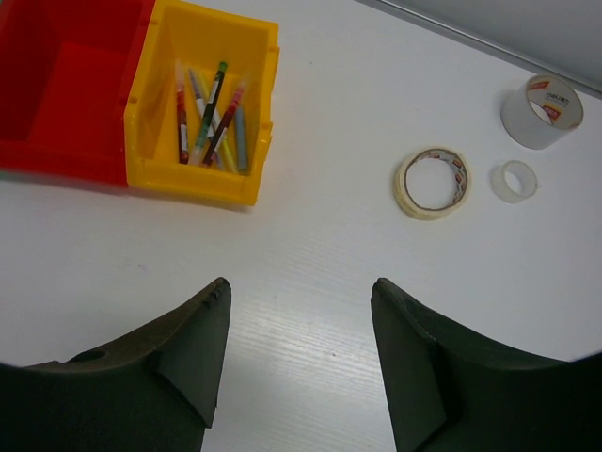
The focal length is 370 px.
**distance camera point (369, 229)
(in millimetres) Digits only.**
405

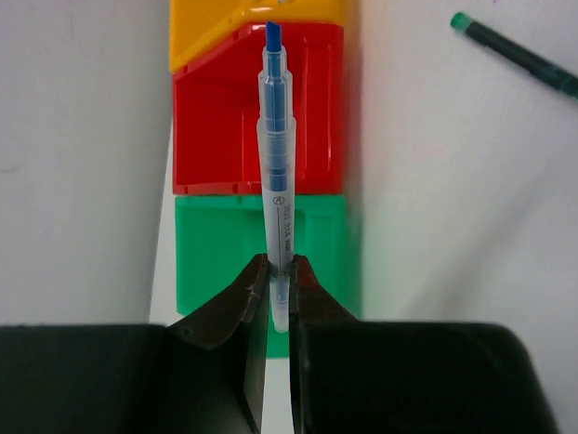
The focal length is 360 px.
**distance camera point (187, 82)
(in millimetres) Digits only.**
347

